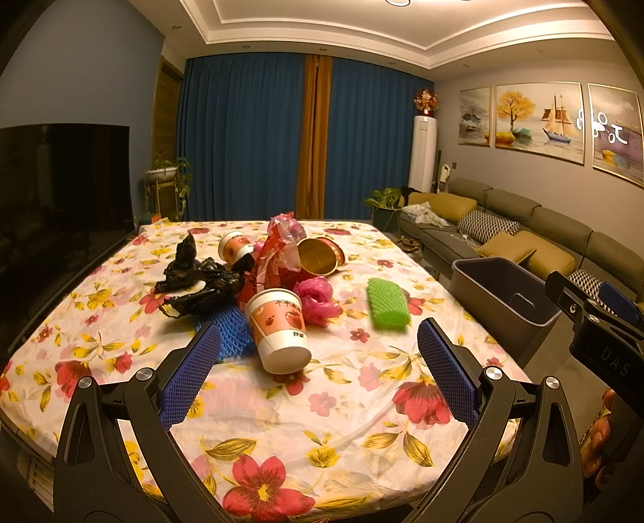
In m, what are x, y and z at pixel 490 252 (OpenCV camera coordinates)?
(1.310, -0.029, 1.557)

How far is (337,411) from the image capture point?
0.207m

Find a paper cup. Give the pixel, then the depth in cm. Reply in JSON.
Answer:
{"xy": [279, 328], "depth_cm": 24.3}

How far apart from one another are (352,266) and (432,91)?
3.897m

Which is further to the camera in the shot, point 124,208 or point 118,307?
point 124,208

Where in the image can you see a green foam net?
(387, 304)

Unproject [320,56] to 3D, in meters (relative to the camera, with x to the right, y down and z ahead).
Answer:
(0.022, -2.720, 2.509)

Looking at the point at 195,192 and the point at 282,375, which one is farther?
the point at 195,192

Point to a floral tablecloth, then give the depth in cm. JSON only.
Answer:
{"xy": [322, 422], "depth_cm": 19.4}

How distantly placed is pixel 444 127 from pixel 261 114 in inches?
101.71

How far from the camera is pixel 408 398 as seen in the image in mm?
220

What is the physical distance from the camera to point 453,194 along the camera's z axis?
2.693m

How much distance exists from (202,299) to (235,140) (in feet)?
10.145

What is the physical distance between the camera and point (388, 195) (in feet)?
4.969

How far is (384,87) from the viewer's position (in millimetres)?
2802

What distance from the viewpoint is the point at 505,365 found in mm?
243

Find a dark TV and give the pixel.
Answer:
(60,193)

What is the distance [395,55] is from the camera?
2276mm

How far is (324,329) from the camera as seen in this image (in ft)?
1.078

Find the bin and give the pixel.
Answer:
(503, 297)

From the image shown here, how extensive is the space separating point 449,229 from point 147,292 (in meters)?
2.442

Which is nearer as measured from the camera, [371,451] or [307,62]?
[371,451]
